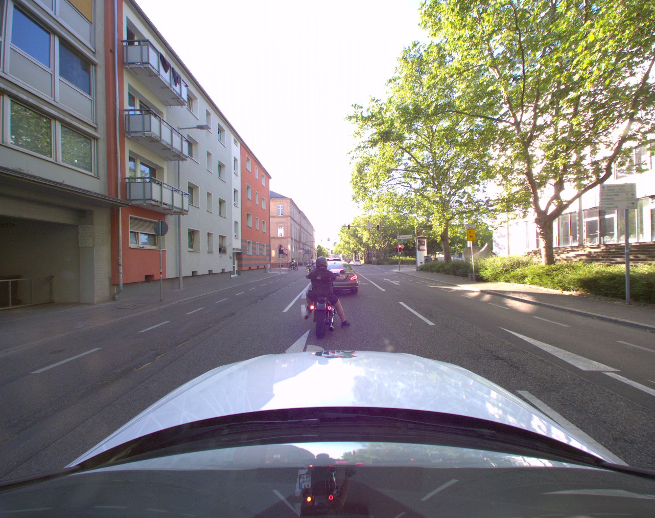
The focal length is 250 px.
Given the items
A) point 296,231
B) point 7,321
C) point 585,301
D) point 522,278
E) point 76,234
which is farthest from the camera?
point 296,231

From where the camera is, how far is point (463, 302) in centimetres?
837

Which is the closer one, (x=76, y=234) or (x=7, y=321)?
(x=7, y=321)

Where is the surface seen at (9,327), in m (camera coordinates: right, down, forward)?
(-7.84, 1.69, 5.96)

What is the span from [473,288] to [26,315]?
16.6 m

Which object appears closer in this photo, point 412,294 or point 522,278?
point 412,294

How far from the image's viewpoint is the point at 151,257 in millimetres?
11332

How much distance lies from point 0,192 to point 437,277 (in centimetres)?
2017

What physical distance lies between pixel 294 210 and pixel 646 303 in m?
51.2

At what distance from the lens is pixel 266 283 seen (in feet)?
55.3

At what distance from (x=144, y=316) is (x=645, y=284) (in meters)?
14.8

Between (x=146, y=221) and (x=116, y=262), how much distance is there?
2679mm

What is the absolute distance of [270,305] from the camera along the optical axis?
8509 mm

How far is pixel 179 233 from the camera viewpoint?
519 inches

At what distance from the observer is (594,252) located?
15734 mm

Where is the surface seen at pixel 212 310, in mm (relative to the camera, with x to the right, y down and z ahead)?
(-3918, 1719, 8021)

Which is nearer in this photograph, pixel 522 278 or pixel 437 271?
pixel 522 278

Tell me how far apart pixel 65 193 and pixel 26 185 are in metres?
0.82

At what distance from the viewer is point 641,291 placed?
7073 mm

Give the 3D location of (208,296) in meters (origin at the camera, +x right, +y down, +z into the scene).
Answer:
(-5.75, 1.79, 11.38)

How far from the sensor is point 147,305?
907cm

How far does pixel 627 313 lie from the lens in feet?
20.4

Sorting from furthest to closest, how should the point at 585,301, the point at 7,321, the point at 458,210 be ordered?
the point at 458,210, the point at 585,301, the point at 7,321
